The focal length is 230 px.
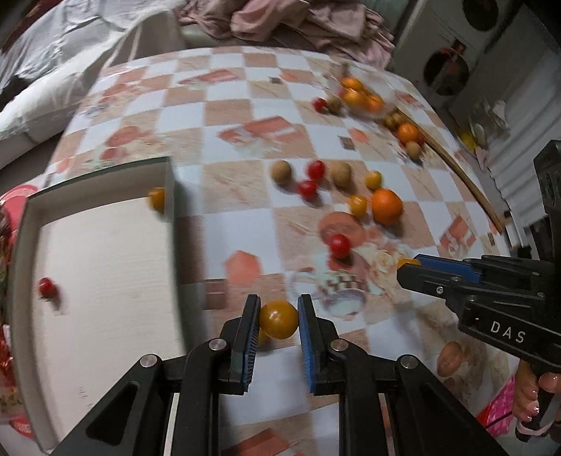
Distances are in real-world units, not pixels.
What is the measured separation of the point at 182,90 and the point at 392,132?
344mm

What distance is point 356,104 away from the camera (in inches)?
11.87

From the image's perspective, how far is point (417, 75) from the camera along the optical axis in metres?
1.27

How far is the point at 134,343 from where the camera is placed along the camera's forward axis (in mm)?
139

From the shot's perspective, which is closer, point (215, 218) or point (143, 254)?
point (143, 254)

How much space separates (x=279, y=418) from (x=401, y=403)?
141 millimetres

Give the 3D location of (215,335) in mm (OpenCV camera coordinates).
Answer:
(-51, 85, 160)

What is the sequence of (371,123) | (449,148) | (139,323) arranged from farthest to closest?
(449,148) > (371,123) > (139,323)

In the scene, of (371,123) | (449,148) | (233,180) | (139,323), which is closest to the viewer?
(139,323)

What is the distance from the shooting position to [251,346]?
0.08 m

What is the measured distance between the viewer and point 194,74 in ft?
1.03

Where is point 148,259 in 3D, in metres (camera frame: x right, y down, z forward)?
(-0.115, 0.025, 0.174)

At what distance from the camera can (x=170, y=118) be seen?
0.26 metres

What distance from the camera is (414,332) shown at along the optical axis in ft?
0.61

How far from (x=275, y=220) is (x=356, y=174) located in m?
0.12

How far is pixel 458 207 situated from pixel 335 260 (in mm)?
252

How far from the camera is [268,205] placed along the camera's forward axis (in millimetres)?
219

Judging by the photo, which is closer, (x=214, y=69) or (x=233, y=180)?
(x=233, y=180)

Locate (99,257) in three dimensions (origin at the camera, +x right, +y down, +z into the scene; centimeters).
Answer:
(-17.0, 2.5, 16.3)

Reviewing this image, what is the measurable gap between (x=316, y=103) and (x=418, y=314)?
0.994ft

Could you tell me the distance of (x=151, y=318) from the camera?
152mm

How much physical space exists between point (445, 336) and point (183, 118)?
42.1cm

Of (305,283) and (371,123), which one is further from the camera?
(371,123)
